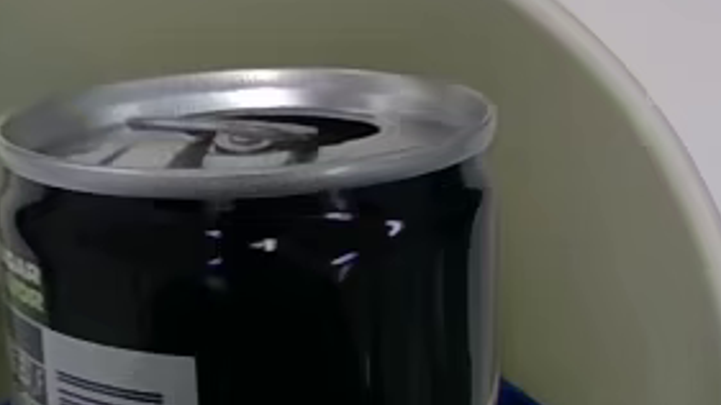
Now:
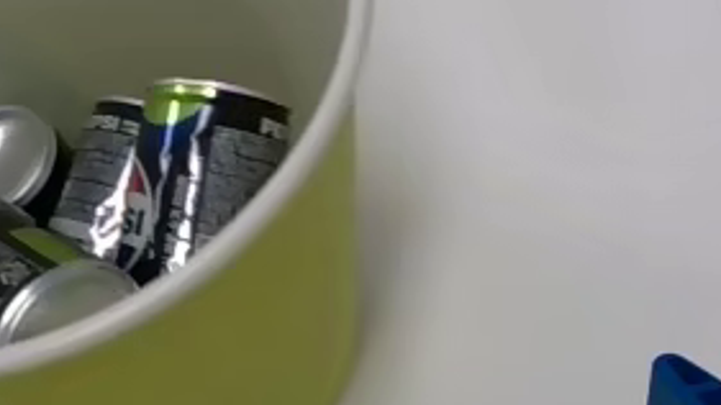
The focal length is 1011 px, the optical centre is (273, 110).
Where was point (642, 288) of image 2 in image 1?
out of view
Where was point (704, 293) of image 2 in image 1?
out of view
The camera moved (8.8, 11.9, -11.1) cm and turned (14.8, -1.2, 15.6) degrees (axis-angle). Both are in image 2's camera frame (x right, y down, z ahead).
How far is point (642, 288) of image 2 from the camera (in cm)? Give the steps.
In image 1: out of view, so can't triangulate
Estimated depth ≈ 43.3 cm
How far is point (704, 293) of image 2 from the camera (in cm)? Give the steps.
In image 1: out of view, so can't triangulate
Estimated depth ≈ 42.7 cm
